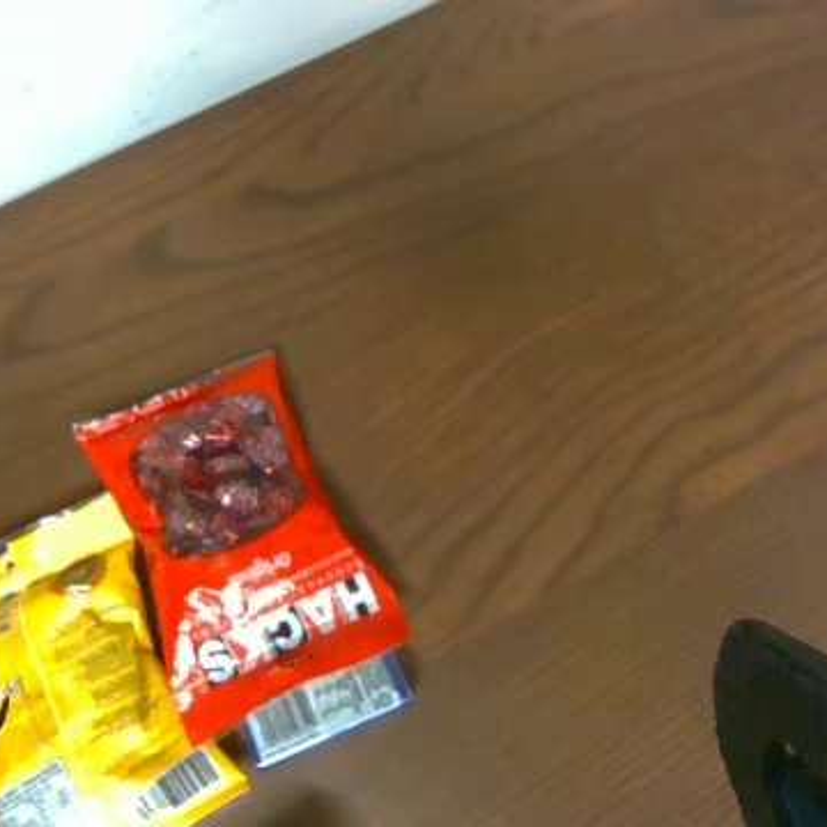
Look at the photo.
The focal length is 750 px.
Q1. If the camera image were accidentally flipped horizontally once, which side of the gripper would the yellow snack packet @ (97,761) be on, left or right?
A1. Right

Q2. A graduated filter darkens the photo progressively toward its top edge. Which of the yellow snack packet @ (97,761) or the red packet @ (274,600) gets darkened more?
A2. The red packet

Q3. Would it be false to say the red packet @ (274,600) is to the left of the yellow snack packet @ (97,761) from the camera's view?
A3. Yes

Q4. If the red packet @ (274,600) were slid straight up to the top edge of the photo, would it still be in the left half?
A4. Yes

Q5. If this image loads line by line from the top down, which of the yellow snack packet @ (97,761) or the red packet @ (274,600) appears on screen first?
A5. The red packet

